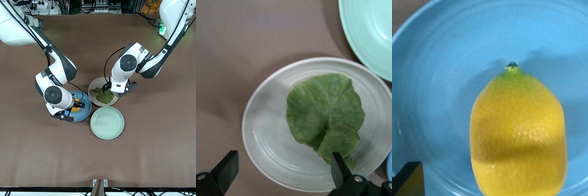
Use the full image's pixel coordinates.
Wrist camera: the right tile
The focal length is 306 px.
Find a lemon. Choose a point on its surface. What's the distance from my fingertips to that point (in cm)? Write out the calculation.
Where the fingertips would meet: at (514, 164), depth ≈ 16.4 cm
Lemon: at (516, 136), depth ≈ 16.3 cm
Forward = object depth − fingertip depth = 16.3 − 16.4 = -0.1 cm
Right of the fingertips ≈ 0.1 cm
Down from the fingertips ≈ -1.5 cm
Straight-line distance = √(forward² + right² + down²) = √((-0.1)² + 0.1² + (-1.5)²) = 1.5 cm
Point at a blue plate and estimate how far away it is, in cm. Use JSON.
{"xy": [437, 61], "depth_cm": 20.3}
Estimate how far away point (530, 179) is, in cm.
16.4
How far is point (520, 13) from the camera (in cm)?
19.1
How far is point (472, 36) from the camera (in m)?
0.20
